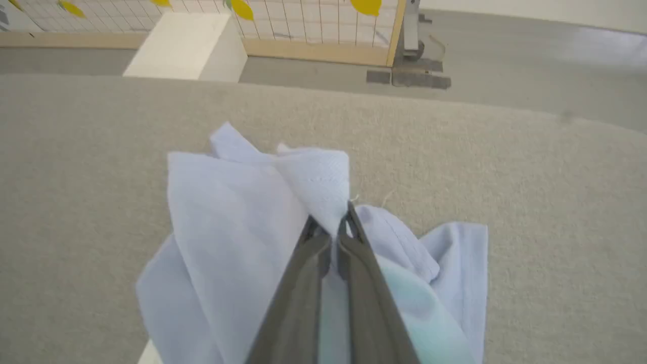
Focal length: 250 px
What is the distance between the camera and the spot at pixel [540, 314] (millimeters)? 180
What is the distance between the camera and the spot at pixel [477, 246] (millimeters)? 197
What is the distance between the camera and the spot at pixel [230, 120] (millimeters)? 269
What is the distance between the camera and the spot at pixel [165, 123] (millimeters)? 269
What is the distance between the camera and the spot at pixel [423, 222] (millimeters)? 210
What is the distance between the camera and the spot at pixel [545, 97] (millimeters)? 730
